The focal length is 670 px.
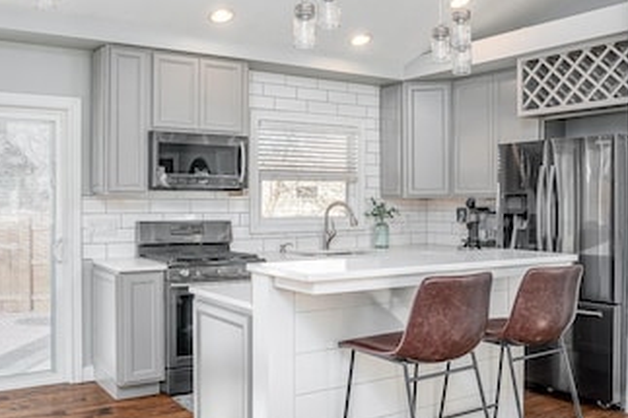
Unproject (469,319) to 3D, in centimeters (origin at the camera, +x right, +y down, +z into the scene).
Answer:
(58, 42, 255)

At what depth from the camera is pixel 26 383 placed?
4.48 m

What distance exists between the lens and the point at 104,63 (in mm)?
4435

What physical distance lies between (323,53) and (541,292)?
3.10 metres

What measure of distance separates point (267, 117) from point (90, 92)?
1423mm

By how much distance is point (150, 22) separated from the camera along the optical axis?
4467mm

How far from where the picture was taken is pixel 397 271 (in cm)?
264

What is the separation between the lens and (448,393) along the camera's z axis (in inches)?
127

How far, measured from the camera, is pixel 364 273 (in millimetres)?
2531

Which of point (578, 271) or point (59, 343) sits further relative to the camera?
point (59, 343)

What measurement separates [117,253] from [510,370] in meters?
2.84

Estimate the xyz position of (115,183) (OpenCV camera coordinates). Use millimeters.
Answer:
(-1351, -171, 4459)

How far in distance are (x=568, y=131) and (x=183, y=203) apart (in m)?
2.94

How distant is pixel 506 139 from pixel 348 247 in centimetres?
158

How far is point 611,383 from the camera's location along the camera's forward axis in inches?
165

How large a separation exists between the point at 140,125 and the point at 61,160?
2.07 feet

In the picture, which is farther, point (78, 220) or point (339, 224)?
point (339, 224)

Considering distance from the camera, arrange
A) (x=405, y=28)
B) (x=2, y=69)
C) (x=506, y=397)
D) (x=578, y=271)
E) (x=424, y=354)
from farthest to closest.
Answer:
(x=405, y=28), (x=2, y=69), (x=506, y=397), (x=578, y=271), (x=424, y=354)

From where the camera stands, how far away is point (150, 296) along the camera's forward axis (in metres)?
4.30

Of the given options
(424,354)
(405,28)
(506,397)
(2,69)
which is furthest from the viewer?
(405,28)

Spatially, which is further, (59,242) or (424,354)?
(59,242)

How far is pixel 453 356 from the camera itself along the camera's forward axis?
2.56 meters

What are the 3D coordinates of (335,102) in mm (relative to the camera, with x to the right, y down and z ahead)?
(177, -924, 5775)
